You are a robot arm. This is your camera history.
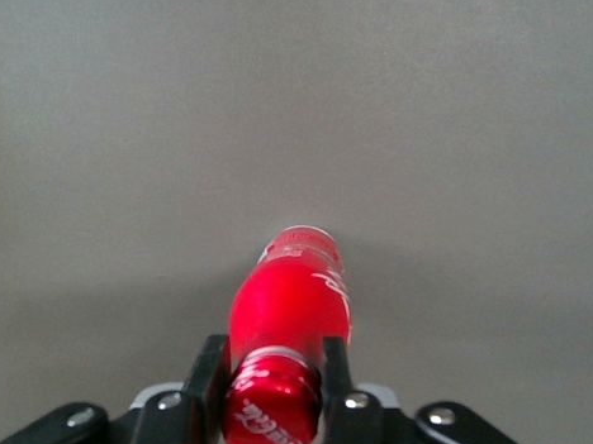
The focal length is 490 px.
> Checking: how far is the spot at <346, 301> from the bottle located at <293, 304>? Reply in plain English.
The distance is about 0.036 meters.
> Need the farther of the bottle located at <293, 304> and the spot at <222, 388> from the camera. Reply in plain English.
The bottle located at <293, 304>, I'd say.
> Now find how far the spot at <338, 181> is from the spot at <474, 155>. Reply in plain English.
My estimate is 0.085 meters.
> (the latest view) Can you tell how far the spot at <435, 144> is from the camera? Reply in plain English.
Depth: 0.297 meters.
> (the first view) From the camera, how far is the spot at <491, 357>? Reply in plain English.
It's roughly 0.315 meters from the lens.
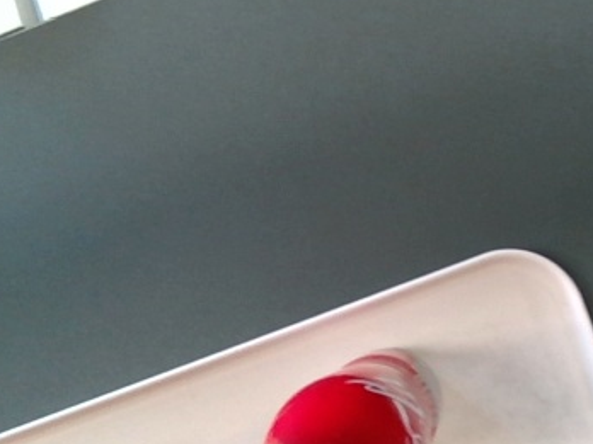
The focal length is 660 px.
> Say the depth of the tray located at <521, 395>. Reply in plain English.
Approximately 0.292 meters.
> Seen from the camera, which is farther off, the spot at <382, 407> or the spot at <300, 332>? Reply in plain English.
The spot at <300, 332> is deeper.
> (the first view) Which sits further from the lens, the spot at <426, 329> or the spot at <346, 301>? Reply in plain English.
My answer is the spot at <426, 329>.
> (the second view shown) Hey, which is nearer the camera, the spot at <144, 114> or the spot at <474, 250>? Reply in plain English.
I'd say the spot at <474, 250>.
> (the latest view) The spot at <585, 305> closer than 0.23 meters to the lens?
no
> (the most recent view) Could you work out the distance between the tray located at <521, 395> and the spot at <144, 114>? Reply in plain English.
About 0.236 meters.
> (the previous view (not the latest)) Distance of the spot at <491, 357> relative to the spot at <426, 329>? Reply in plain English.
Best guess: 0.045 meters.
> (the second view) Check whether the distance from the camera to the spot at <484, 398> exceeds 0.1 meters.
yes
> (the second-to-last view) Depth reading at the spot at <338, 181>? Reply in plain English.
Its depth is about 0.303 meters.
